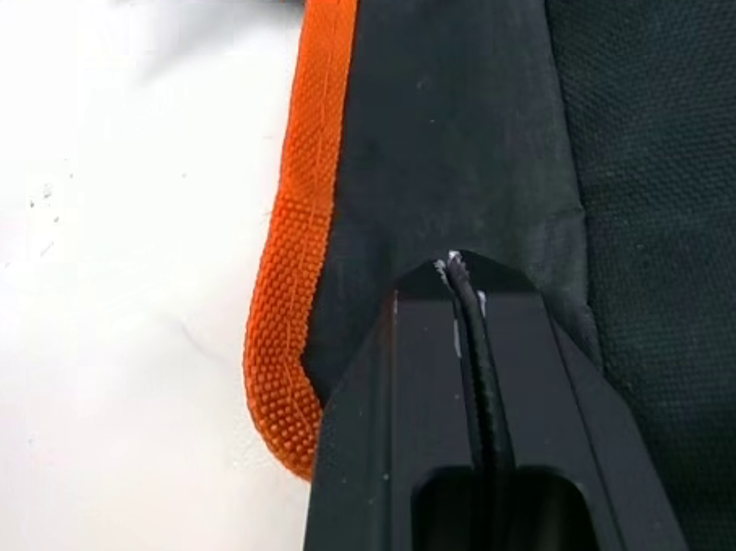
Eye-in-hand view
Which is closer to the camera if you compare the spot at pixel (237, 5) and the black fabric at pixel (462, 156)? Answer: the black fabric at pixel (462, 156)
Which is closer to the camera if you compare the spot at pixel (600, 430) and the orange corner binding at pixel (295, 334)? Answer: the spot at pixel (600, 430)
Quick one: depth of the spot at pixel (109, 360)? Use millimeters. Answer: 123 millimeters
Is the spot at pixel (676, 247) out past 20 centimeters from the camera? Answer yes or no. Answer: no
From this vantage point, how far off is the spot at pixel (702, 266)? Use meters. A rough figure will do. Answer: 0.09 meters
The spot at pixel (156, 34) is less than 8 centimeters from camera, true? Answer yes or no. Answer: no
